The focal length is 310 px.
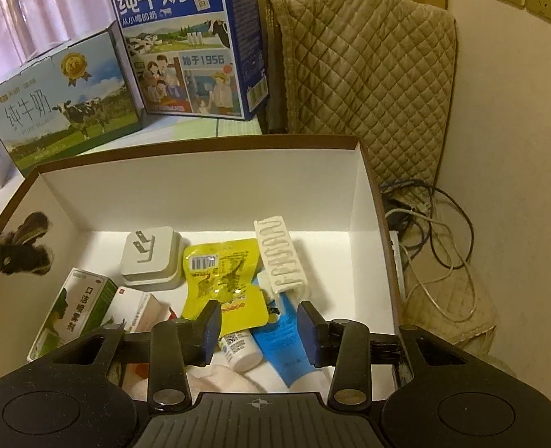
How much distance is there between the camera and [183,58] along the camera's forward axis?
1.396 ft

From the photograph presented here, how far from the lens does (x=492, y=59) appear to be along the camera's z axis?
0.444 metres

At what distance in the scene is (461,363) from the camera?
6.5 centimetres

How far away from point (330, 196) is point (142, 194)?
7.38 inches

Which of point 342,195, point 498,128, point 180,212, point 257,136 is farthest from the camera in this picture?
point 498,128

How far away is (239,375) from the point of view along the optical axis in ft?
0.705

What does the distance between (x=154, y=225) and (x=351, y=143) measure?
8.98 inches

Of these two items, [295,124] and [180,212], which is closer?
[180,212]

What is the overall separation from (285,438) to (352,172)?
239 millimetres

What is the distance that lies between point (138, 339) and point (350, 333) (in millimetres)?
65

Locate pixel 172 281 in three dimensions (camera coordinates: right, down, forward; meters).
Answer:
(-0.099, 0.055, 0.283)

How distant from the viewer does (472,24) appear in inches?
17.86

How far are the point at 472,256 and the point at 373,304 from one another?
62.7 centimetres

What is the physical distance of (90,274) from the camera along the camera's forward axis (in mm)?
272

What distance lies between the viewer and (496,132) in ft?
1.663

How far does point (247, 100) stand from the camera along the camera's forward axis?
0.459 m

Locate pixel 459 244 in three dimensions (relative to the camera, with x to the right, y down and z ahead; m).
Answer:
(0.465, 0.047, 0.682)

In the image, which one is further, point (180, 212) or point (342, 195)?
point (180, 212)

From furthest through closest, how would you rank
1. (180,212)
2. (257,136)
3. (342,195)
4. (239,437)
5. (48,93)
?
1. (48,93)
2. (180,212)
3. (342,195)
4. (257,136)
5. (239,437)

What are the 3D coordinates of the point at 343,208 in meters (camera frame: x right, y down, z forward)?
(0.066, -0.015, 0.295)

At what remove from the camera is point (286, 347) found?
0.748 feet

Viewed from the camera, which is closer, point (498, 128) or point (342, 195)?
point (342, 195)

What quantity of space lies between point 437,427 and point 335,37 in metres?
0.598
